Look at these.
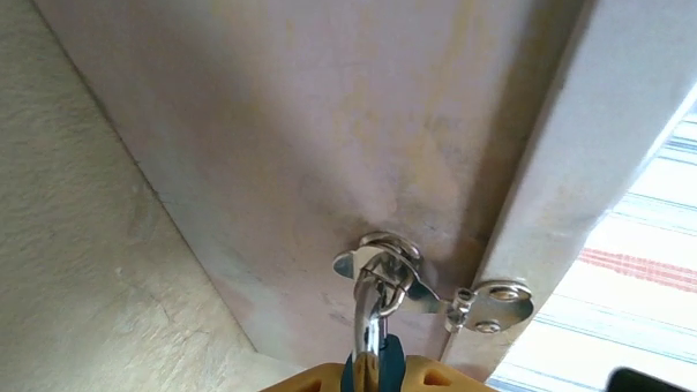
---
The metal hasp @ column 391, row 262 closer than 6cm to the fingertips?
Yes
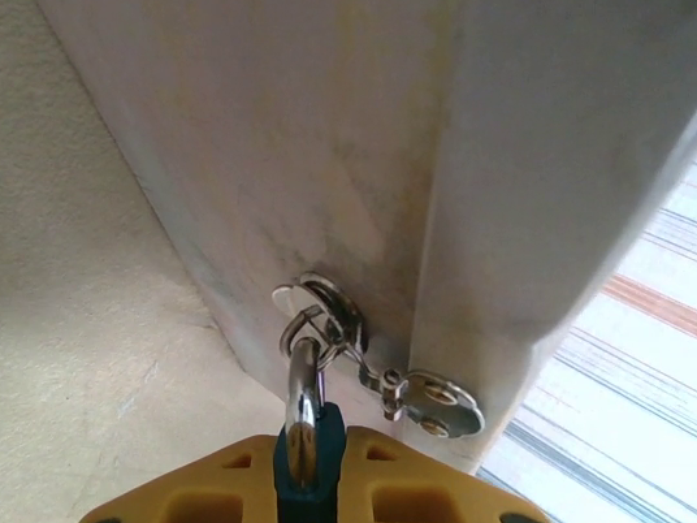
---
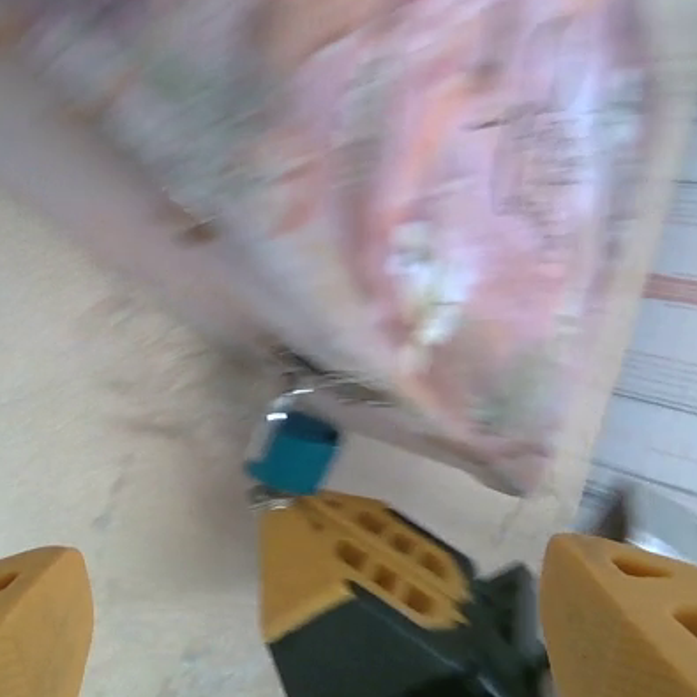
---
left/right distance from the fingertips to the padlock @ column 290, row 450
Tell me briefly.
Looks like 0.6cm left.
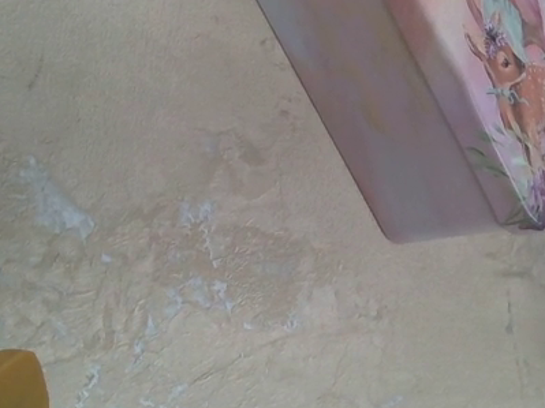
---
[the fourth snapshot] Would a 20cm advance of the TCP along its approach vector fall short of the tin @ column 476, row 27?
No
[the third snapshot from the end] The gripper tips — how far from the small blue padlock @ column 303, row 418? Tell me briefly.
Roughly 1.8cm.
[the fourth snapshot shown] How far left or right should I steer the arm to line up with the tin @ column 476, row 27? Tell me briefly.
Something like 6.9cm right.
